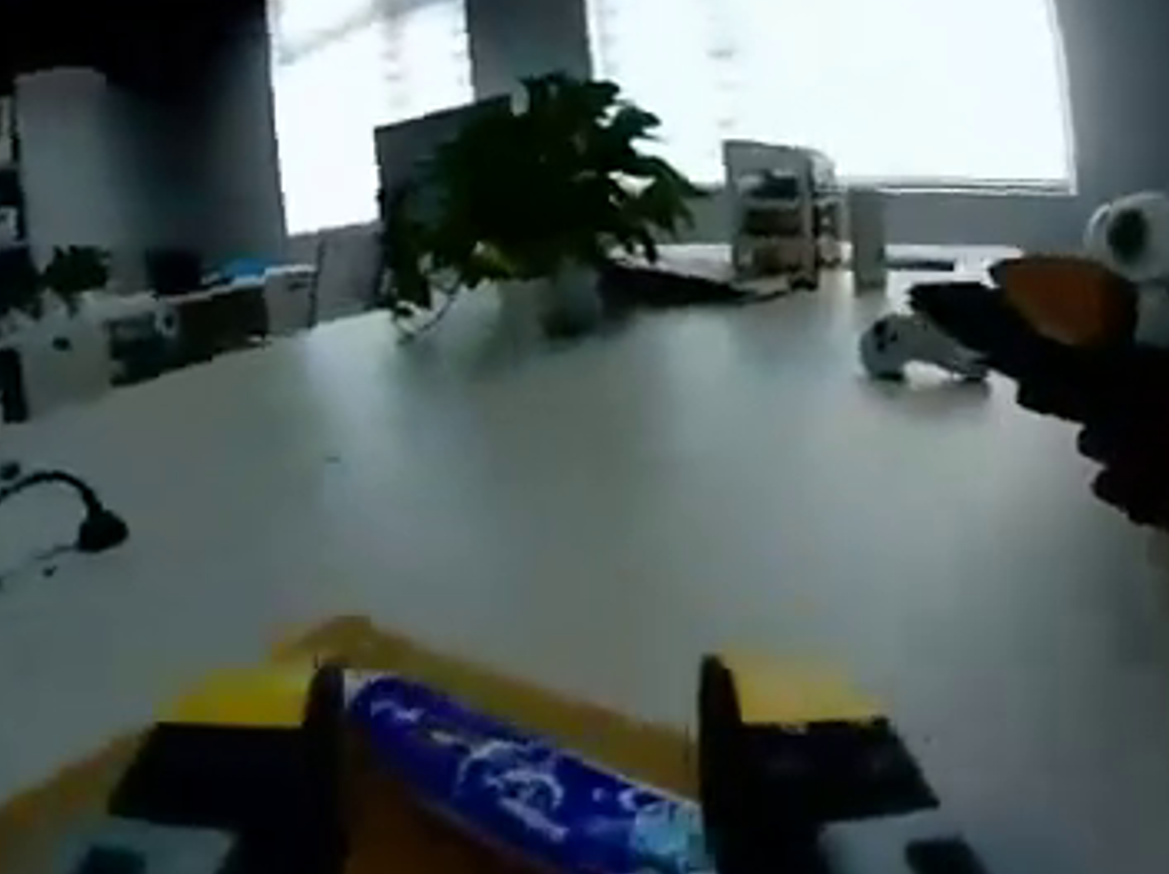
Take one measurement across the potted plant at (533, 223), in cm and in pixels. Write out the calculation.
Actual span: about 29.9 cm
Opposite edges: (449, 139), (594, 285)
Apparent span = sqrt((594 - 449)^2 + (285 - 139)^2) = 206 px
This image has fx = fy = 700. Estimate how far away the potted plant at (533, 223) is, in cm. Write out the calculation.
Depth = focal length * actual span / apparent span = 700 * 29.9 / 206 = 101.6 cm
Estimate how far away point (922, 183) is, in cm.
196.8
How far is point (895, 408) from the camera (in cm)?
50.0
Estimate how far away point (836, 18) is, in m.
2.004
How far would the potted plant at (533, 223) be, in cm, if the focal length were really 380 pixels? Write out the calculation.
Depth = focal length * actual span / apparent span = 380 * 29.9 / 206 = 55.2 cm
